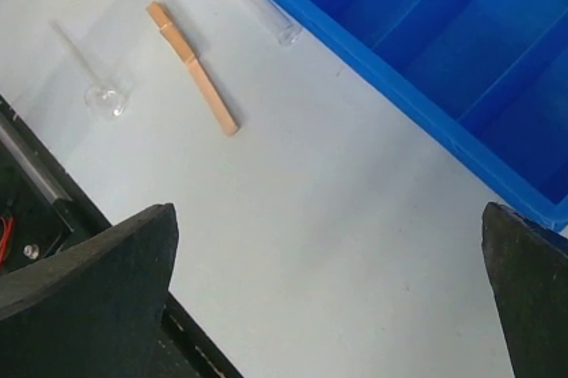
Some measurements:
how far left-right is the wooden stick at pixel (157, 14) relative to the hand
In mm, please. 172 mm to the left.
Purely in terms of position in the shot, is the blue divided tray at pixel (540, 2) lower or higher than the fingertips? Higher.
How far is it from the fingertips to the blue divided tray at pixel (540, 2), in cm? 32.8 cm.
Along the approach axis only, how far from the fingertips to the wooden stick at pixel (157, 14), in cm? 35.9 cm.
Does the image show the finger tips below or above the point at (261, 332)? Above.
